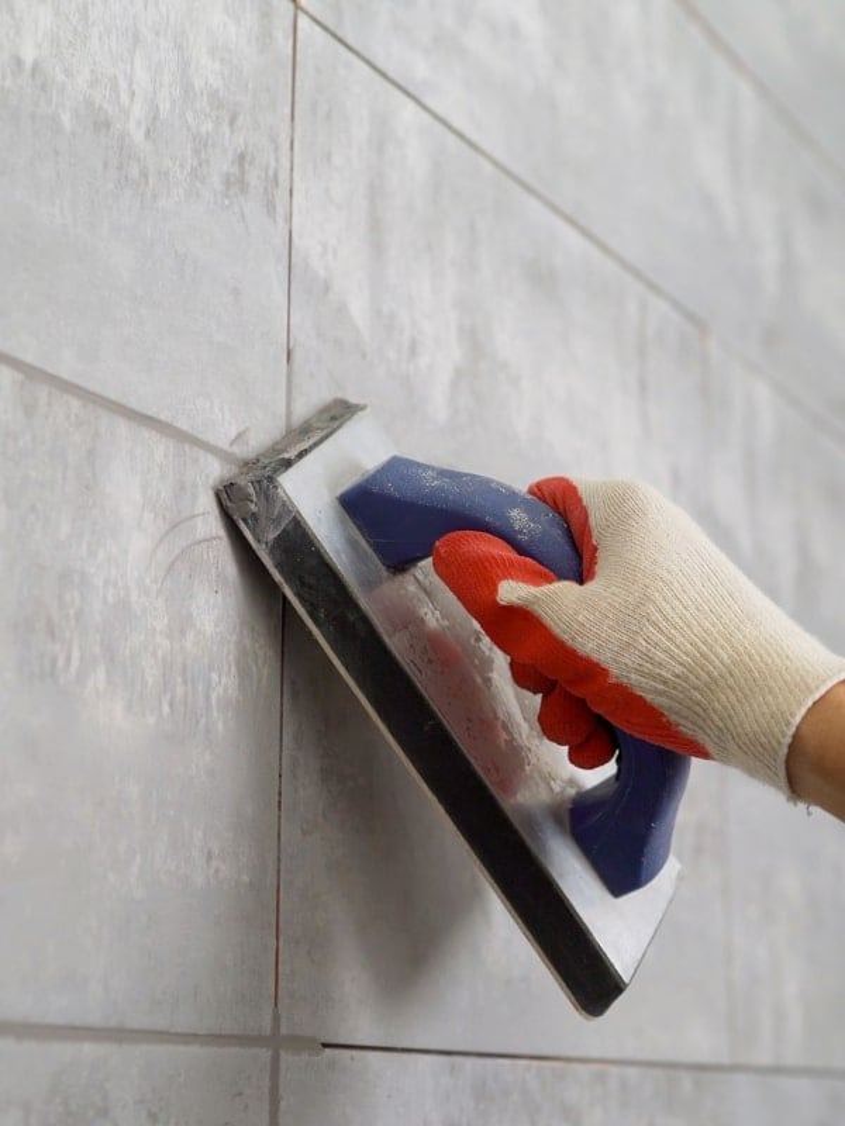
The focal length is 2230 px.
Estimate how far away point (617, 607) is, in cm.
67.9
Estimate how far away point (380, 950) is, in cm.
76.7
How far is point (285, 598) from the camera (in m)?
0.752
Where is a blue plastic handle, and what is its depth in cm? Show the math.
Position in the image: (545, 538)
Edges: (406, 458), (664, 863)
Apparent size = √((664 - 406)² + (863 - 458)²) = 480 px
Real size ≈ 16.0 cm
Distance from the camera = focal length × real size / apparent size = 2230 × 16.0 / 480 = 74.3 cm
